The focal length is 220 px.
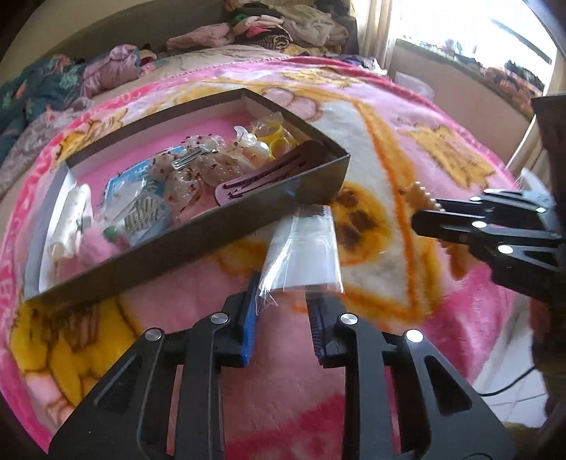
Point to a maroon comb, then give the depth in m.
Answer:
(276, 173), 0.177 m

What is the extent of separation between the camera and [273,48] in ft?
3.747

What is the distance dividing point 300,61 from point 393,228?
2.248ft

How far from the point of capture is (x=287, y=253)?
0.401 feet

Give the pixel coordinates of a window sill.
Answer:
(460, 71)

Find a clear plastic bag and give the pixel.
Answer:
[304,248]

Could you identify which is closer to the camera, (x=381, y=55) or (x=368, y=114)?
(x=368, y=114)

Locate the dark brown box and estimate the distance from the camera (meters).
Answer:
[198,244], 0.137 meters

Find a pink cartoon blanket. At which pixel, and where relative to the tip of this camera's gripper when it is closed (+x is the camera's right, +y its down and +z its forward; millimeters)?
[407,117], offset (249, -251, 213)

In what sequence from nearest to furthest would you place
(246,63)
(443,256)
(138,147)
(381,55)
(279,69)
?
(443,256) → (138,147) → (279,69) → (246,63) → (381,55)

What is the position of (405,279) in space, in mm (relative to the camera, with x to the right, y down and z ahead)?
(98, 42, 150)

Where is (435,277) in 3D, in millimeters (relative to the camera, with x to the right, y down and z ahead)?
(130, 44, 148)

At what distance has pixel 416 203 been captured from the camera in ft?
0.419

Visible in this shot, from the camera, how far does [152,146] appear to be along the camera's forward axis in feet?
0.788

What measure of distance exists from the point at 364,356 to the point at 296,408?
79mm

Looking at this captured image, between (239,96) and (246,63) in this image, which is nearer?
(239,96)

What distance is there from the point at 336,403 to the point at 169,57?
5.739 feet

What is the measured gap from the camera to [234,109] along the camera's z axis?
29.3 cm

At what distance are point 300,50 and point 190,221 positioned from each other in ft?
5.649

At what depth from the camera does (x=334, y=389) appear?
10.4 centimetres

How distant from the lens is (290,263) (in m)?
0.115

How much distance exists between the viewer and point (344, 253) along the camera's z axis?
0.530 feet
